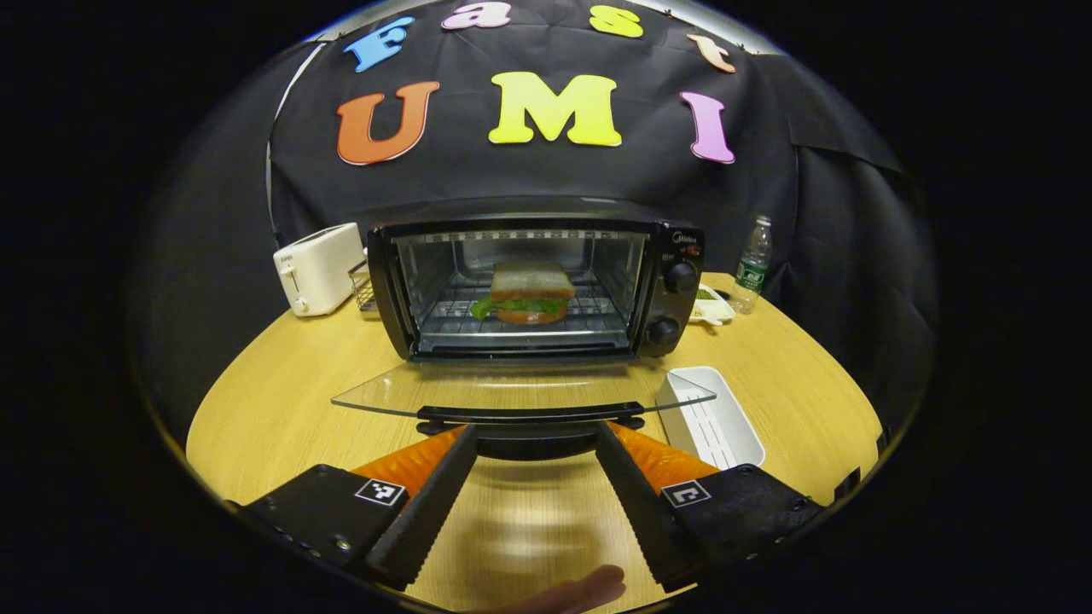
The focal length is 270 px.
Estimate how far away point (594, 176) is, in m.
0.554
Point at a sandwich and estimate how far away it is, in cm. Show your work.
Position in the image: (532, 291)
Edge pixels: (490, 292), (575, 292)
Apparent span = 575 - 490 = 85 px
Actual span ≈ 9.4 cm
Depth = focal length × actual span / apparent span = 270 × 9.4 / 85 = 29.9 cm
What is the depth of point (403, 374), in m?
0.286
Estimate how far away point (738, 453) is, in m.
0.167
